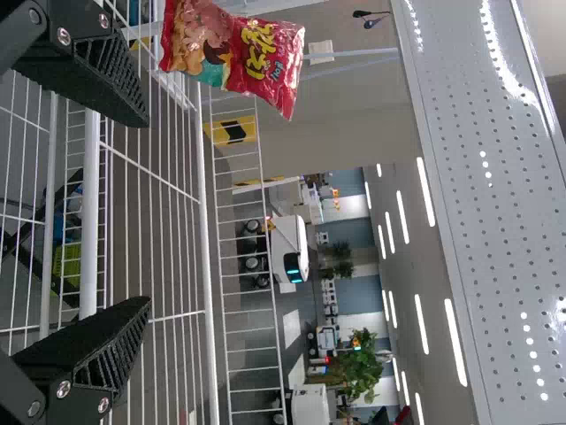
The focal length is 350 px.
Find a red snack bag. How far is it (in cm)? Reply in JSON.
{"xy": [266, 62], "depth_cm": 49.8}
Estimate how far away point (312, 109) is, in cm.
166.6
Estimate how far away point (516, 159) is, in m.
0.490
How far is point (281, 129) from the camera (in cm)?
169.8
